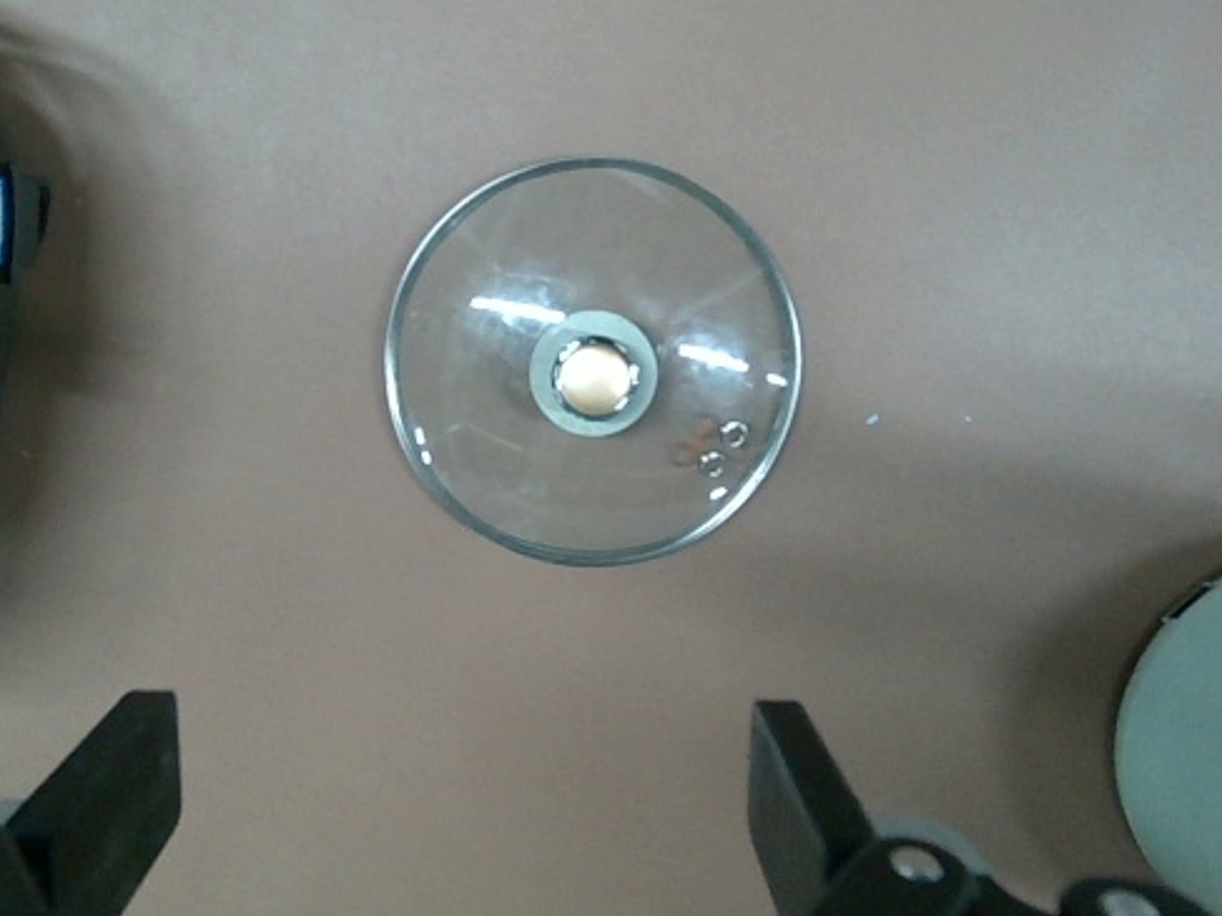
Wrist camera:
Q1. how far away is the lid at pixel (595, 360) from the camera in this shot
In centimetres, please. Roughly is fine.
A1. 51

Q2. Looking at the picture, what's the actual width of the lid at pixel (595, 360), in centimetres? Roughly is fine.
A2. 24

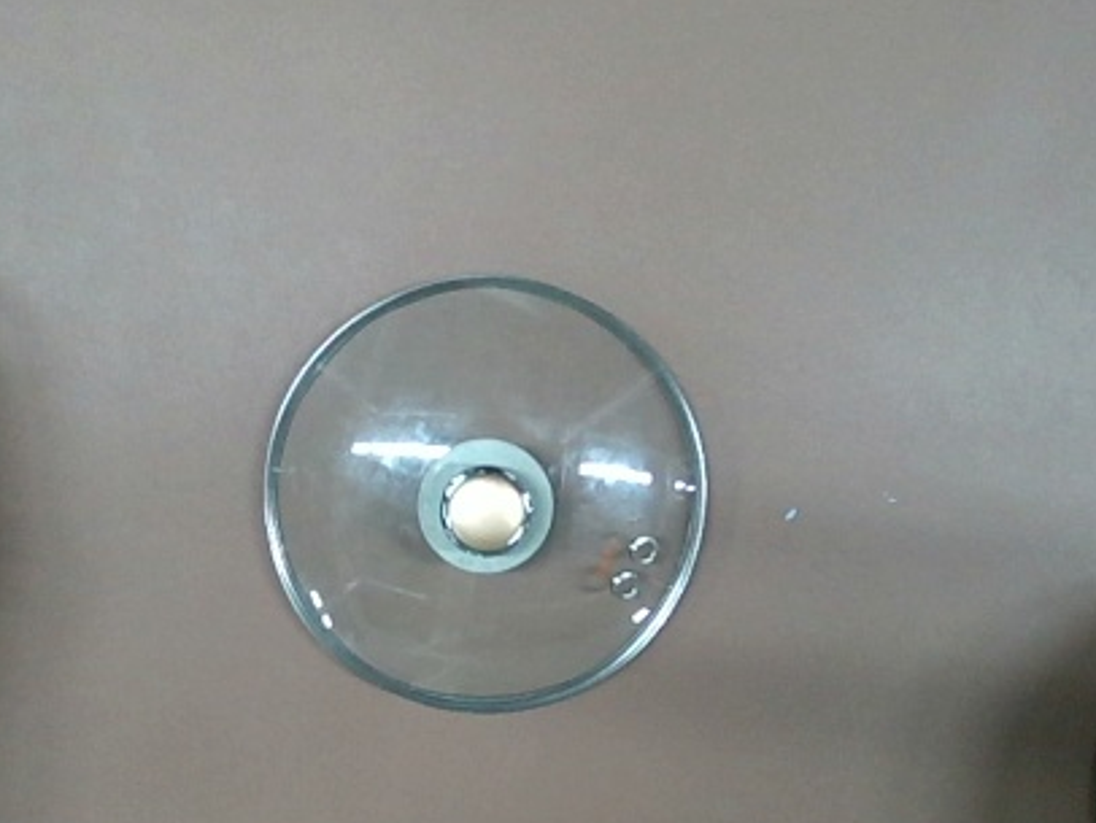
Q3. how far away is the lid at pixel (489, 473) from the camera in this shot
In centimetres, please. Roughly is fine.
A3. 52

